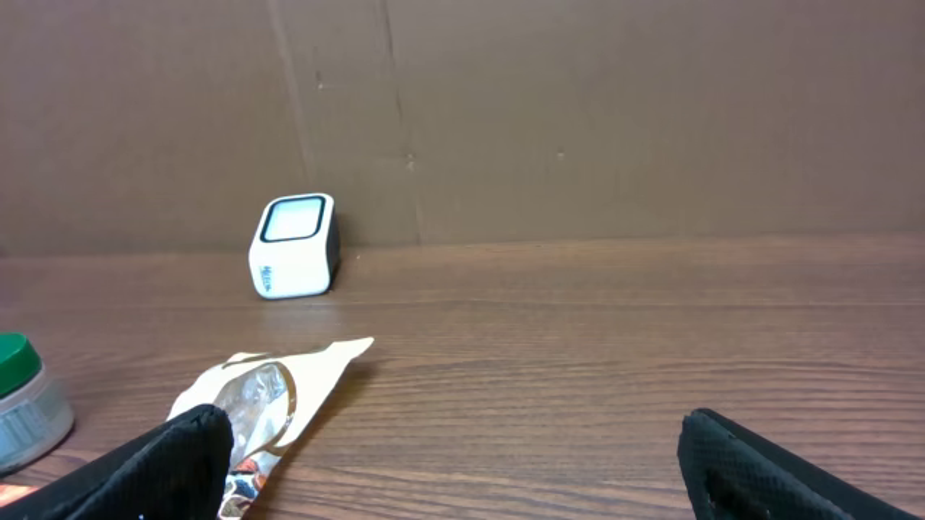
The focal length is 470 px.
From the fingertips, how far forward (along the gripper axis) is the jar at [36, 413]? I need it in inches. Leave out the unit. Answer: 7.4
How far is it from the fingertips to the packet at [268, 389]? I need it in inches. Leave out the unit. Answer: 11.2
Say whether the arm needs to shift left or right to align with the jar at [36, 413]. Answer: left
